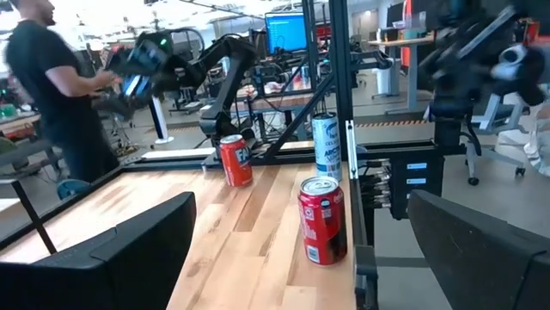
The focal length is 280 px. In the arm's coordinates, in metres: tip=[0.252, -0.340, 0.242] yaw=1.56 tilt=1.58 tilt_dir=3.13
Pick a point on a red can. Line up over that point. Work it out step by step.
Red can: at (321, 194)
Going straight down, the gripper lands: below the picture
Gap right in the picture ~ 0.038 m
Gap up in the picture ~ 0.241 m
Picture right, in the arm's axes = (cos(yaw), sin(yaw)) = (cos(1.56), sin(1.56)) = (0.011, 1.000)
Picture up, in the arm's axes = (-sin(yaw), cos(yaw)) = (-1.000, 0.011)
Move = gap right * picture right + gap up * picture up = 0.038 * (0.011, 1.000) + 0.241 * (-1.000, 0.011) = (-0.241, 0.041) m
Target = tip + move = (0.252, -0.340) + (-0.241, 0.041) = (0.011, -0.299) m
Distance to move = sqrt((-0.241)**2 + 0.041**2) = 0.244 m
Lined up already (within 0.02 m)? 0.244 >= 0.02, so no
